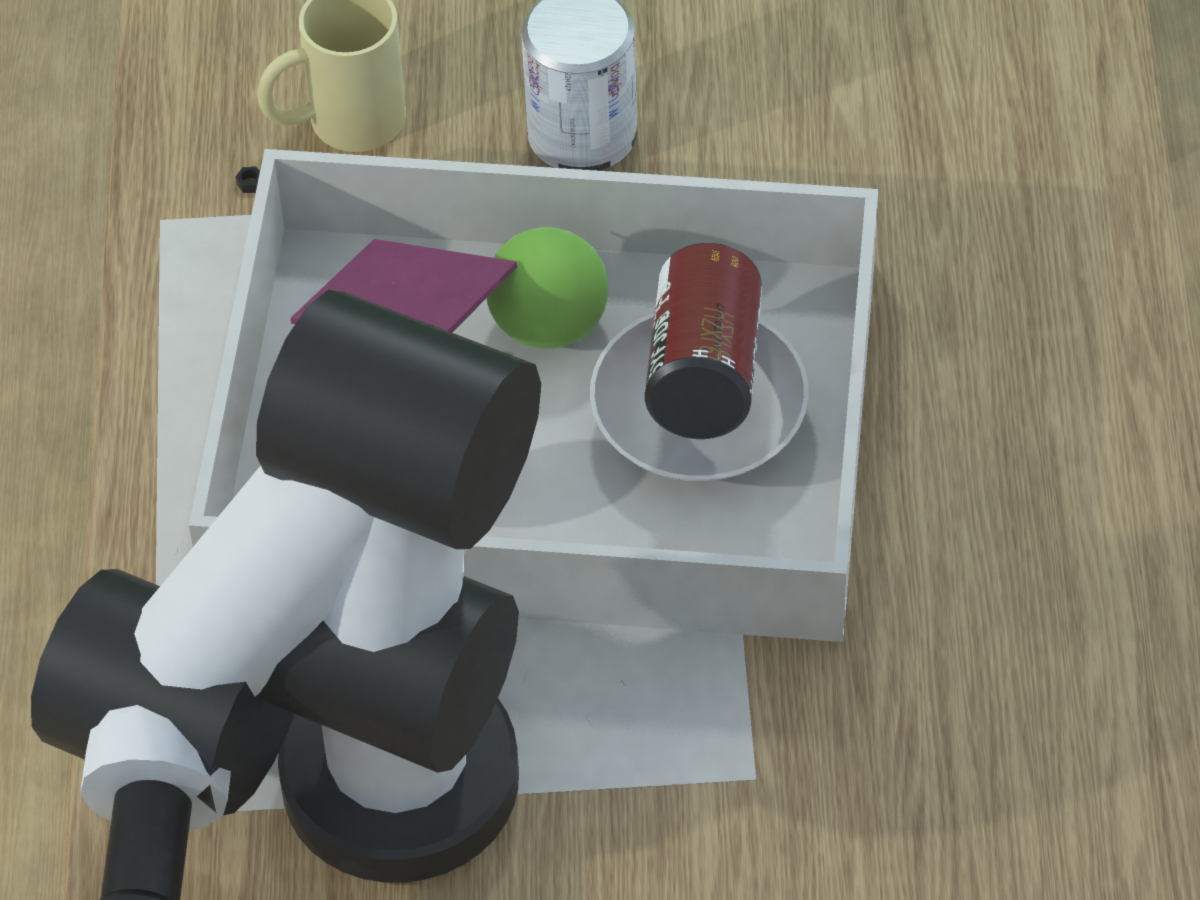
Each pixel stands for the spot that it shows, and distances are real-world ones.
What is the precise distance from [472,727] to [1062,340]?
0.530 meters

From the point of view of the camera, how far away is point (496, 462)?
2.138 metres

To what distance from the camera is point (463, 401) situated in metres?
2.090

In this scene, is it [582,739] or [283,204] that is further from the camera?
[283,204]

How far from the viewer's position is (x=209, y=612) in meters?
2.202

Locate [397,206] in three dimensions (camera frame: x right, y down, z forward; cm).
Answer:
(-13.3, -16.0, 260.4)

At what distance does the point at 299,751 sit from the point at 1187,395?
2.044 feet

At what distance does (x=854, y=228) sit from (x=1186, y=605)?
13.19 inches

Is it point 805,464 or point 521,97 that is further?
point 521,97

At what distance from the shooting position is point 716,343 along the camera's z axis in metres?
2.431

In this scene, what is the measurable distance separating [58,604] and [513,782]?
41.72 inches

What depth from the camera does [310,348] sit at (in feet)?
6.932

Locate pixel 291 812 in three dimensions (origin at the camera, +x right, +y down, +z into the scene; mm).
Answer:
(-183, 215, 2346)

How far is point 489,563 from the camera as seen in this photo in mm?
2407

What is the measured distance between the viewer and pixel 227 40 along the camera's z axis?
2.740 metres

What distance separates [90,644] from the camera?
7.377ft

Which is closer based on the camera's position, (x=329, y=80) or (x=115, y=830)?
(x=115, y=830)
